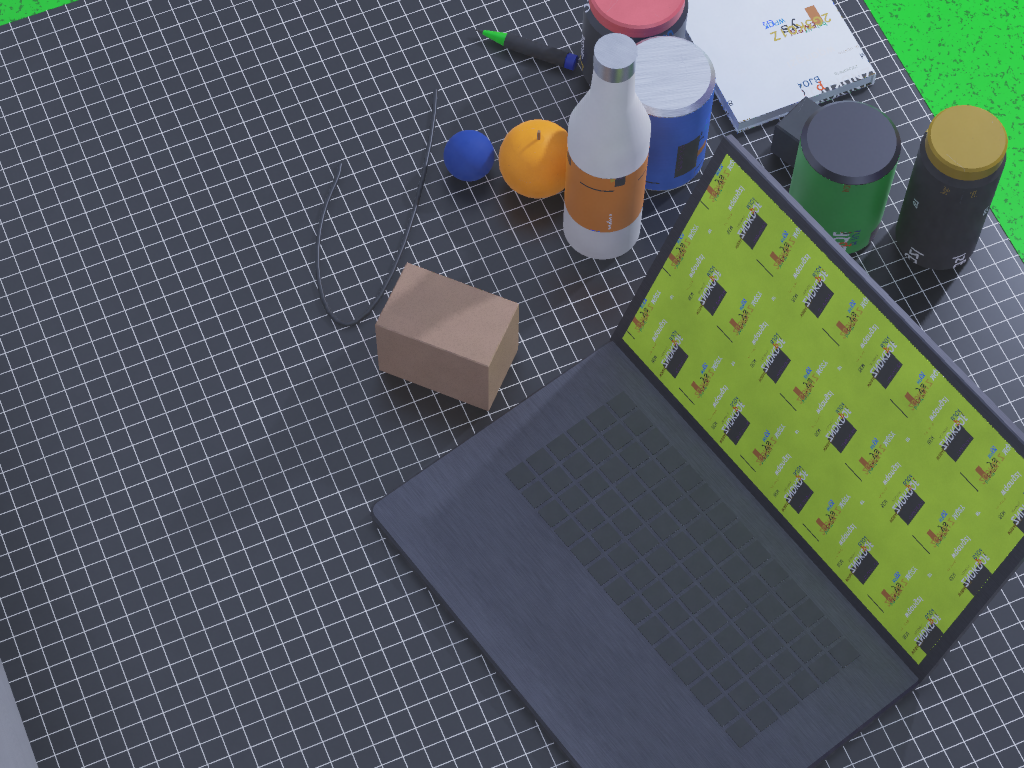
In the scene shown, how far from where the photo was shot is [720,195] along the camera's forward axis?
1.62m

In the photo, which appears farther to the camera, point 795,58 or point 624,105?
point 795,58

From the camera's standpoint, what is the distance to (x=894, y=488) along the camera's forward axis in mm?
1589

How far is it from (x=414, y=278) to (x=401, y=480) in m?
0.15

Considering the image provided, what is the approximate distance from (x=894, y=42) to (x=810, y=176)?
3.483 feet

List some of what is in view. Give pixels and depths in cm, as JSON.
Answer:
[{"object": "can", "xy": [846, 170], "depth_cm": 170.3}, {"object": "laptop", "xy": [726, 505], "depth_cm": 168.6}]

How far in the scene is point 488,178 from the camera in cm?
182.7

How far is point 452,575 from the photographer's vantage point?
165.9cm

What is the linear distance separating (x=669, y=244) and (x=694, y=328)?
2.49 inches

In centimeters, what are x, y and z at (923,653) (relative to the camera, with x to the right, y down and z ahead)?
(28.5, 18.7, 161.5)

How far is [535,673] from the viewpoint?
1.62m

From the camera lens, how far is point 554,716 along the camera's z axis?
1.61 metres

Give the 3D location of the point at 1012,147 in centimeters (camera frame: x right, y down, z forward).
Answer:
(57.2, -27.0, 266.1)

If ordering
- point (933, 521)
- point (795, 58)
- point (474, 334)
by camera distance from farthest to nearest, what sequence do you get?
point (795, 58), point (474, 334), point (933, 521)

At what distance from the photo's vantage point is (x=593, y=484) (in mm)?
1692

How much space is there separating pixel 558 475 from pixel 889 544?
247mm

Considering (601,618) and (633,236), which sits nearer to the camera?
(601,618)

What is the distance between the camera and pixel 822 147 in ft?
5.62
